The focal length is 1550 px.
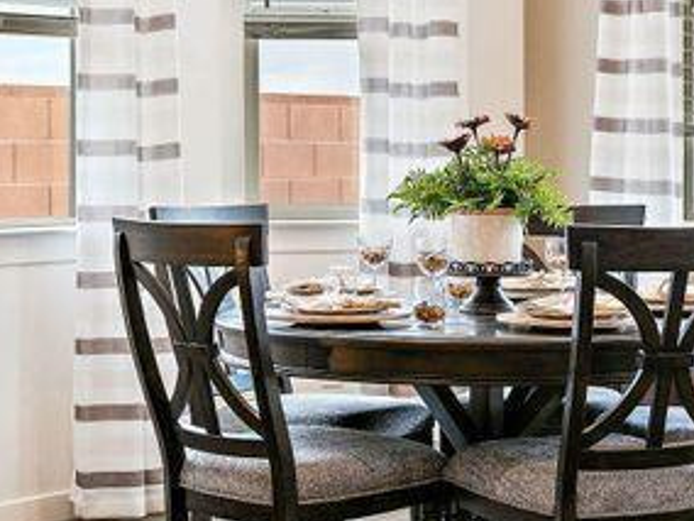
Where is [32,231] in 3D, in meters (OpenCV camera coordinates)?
(-0.95, -0.09, 4.81)

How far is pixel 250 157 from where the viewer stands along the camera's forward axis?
5.30 metres

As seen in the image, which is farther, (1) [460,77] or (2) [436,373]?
(1) [460,77]

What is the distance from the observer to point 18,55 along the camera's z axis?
4.85m

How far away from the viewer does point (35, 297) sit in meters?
4.84

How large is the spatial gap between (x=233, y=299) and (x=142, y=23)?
1108 millimetres

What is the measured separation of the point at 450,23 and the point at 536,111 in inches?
21.9

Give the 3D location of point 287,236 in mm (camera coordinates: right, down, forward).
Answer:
(-201, -84, 5315)

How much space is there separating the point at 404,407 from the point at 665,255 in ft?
3.77

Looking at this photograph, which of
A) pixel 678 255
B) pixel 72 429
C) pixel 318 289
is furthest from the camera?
pixel 72 429

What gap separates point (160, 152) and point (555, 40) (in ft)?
5.20

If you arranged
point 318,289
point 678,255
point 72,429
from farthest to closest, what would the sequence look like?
point 72,429 → point 318,289 → point 678,255

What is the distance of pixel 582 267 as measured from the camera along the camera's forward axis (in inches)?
117

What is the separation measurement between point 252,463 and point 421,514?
1.48 ft

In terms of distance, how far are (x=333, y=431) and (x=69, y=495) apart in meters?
1.65

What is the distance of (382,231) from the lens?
5243 mm

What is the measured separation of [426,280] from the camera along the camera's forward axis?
157 inches

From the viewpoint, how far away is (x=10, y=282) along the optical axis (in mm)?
4778

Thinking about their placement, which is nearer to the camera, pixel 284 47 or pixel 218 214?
pixel 218 214

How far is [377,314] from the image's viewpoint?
131 inches

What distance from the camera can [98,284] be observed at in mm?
4799

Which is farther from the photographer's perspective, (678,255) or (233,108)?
(233,108)

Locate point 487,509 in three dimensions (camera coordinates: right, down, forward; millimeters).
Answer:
(296, 522, 3270)
